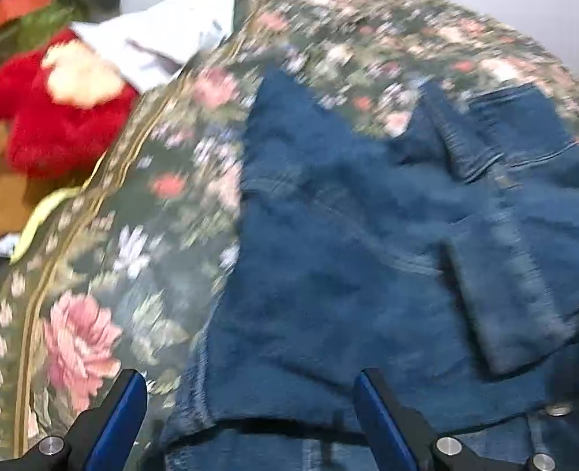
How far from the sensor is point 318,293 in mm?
176

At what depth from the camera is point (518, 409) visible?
15.8cm

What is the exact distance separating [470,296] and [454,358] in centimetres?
4.0

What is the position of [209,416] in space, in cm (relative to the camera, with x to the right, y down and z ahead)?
(-3.4, 7.8, 13.7)

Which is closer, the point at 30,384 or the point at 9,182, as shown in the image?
the point at 30,384

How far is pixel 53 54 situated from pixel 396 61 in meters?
0.45

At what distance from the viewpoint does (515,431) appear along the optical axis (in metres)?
0.15

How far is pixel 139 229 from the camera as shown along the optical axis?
0.19 metres

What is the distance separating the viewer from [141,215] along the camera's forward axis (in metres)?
0.19

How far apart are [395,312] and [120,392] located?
15.9 centimetres

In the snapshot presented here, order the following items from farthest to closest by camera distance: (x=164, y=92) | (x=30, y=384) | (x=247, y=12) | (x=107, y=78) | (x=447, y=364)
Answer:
1. (x=247, y=12)
2. (x=107, y=78)
3. (x=164, y=92)
4. (x=447, y=364)
5. (x=30, y=384)

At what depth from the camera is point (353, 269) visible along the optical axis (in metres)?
0.19

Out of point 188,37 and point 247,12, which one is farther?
point 247,12

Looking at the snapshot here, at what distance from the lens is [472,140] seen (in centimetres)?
28.5

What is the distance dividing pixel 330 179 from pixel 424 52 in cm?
38.2

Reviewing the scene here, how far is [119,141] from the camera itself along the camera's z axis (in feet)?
0.89

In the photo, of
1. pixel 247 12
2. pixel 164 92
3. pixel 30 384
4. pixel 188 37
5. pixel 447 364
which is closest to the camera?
pixel 30 384

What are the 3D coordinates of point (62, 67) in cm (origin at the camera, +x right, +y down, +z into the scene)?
(-27.4, -22.5, 34.6)

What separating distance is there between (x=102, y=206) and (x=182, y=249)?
2.57 inches

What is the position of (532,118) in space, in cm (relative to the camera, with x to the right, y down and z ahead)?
(24.7, -12.6, 28.3)

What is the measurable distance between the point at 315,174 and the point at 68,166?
295 mm

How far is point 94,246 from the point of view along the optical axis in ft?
0.58

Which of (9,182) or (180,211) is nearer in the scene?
(180,211)
